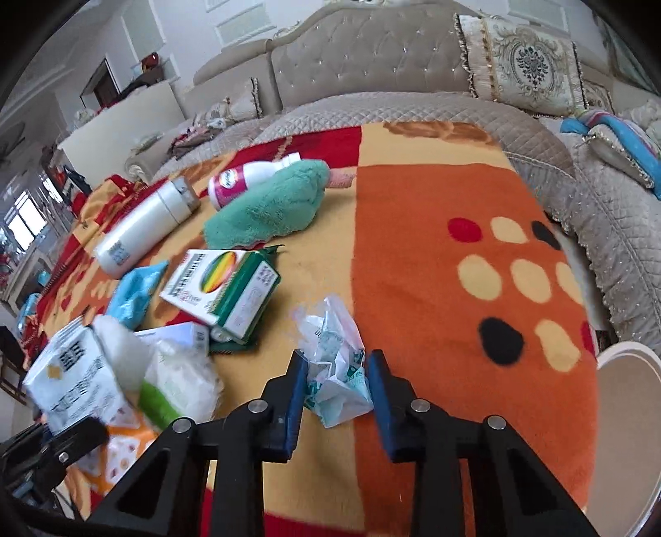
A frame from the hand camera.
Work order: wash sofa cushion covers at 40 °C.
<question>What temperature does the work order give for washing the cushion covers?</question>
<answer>The work order says to wash them at 40 °C.</answer>
<question>How much larger is the depth of the blanket seen at x=434, y=231 than that of the spot at x=499, y=265? (Unit: centimeters)</question>
<answer>around 3.3 centimeters</answer>
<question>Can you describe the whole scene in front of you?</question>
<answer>I'm looking at a surface draped with a bright patterned cloth, with a cluster of household items such as bottles, a box and plastic packaging on its left side. A crumpled plastic wrapper sits between my gripper's jaws. Behind it all is a pale tufted sofa with decorative cushions.</answer>
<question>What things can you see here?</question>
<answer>Sofa, cushions, patterned cloth, bottles, box, plastic packaging, fuzzy item.</answer>
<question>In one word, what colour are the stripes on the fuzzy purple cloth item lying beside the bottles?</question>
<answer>Green</answer>
<question>Length of the straight line joining the white flask seen at x=144, y=223 and the blanket seen at x=434, y=231? (Unit: centimeters)</question>
<answer>around 34.2 centimeters</answer>
<question>How far from the camera would you say the white flask seen at x=144, y=223 is? (Unit: centimeters)</question>
<answer>around 26.3 centimeters</answer>
